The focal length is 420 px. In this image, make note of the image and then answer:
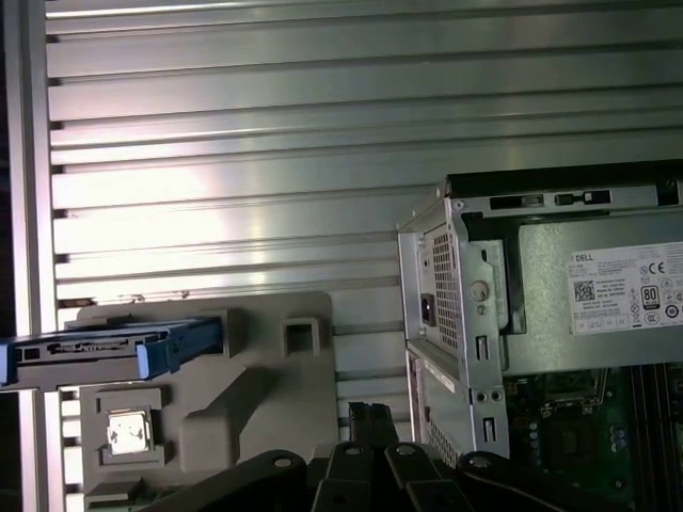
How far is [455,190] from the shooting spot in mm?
205

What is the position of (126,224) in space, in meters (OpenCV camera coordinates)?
(-0.190, -0.033, 0.372)

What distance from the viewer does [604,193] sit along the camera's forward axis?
20.6cm

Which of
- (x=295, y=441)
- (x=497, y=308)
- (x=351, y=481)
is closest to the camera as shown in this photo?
(x=351, y=481)

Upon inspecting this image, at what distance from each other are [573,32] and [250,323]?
15.62 inches

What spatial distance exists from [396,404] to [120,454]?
9.22 inches

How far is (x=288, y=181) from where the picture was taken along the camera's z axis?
37.6 cm

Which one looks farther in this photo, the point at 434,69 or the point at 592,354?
the point at 434,69

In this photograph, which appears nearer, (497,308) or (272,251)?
(497,308)

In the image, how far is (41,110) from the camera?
1.226 feet

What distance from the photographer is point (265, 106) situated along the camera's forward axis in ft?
1.240

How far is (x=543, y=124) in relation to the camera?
38.2 centimetres

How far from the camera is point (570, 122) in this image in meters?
0.383

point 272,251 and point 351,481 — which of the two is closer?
point 351,481

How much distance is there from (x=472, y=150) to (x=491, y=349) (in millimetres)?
236

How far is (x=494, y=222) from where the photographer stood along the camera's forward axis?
0.670 feet

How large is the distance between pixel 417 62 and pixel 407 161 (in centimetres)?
9.3

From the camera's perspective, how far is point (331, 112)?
14.92 inches

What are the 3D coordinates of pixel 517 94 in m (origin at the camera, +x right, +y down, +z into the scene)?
(0.161, -0.153, 0.383)

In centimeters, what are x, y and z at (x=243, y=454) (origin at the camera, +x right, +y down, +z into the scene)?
(-8.3, 16.5, 35.7)

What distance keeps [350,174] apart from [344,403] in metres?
0.202

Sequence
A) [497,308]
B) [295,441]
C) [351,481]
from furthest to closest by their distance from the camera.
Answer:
1. [295,441]
2. [497,308]
3. [351,481]

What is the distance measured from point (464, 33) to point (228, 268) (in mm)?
303
